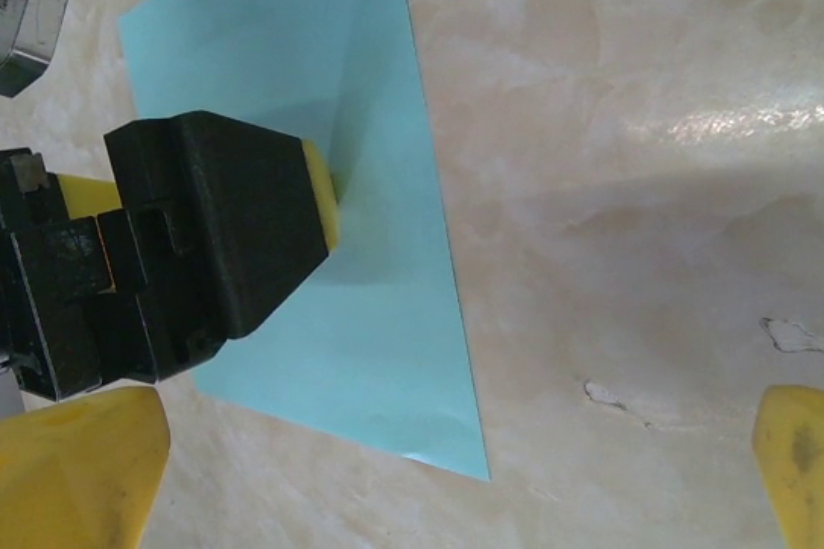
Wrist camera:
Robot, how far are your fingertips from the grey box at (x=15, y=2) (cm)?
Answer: The fingertips are 16.6 cm from the grey box at (x=15, y=2).
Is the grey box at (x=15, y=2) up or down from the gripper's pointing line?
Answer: To aim directly at the grey box at (x=15, y=2), the end effector must shift, in its own frame, up.
